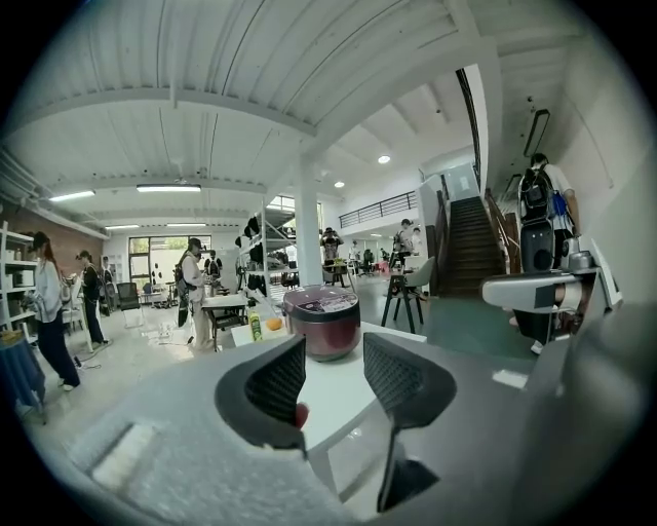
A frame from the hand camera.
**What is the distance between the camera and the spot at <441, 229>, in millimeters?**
3393 millimeters.

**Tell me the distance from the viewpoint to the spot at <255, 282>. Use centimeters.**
199.4 centimeters.

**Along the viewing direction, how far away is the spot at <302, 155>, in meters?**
1.937 meters.

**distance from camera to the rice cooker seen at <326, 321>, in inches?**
16.5 inches.

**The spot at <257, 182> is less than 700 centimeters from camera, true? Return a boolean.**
True

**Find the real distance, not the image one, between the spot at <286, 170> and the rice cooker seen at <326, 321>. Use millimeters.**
2729 millimeters.

